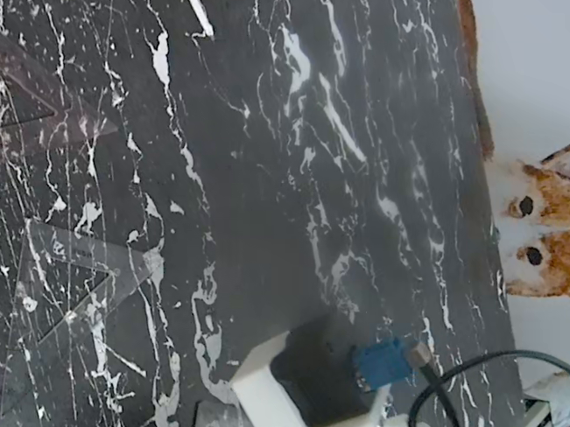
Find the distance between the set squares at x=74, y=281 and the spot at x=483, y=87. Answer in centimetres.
Roughly 51.8 cm.

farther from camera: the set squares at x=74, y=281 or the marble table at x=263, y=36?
The marble table is further away.

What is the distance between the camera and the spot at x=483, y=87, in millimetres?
The depth is 686 mm.

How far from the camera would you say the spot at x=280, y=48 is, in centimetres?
About 42.7 cm.

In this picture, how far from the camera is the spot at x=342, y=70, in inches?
I'd estimate 18.9 in.

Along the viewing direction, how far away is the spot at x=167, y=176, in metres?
Roughly 0.330 m from the viewpoint.

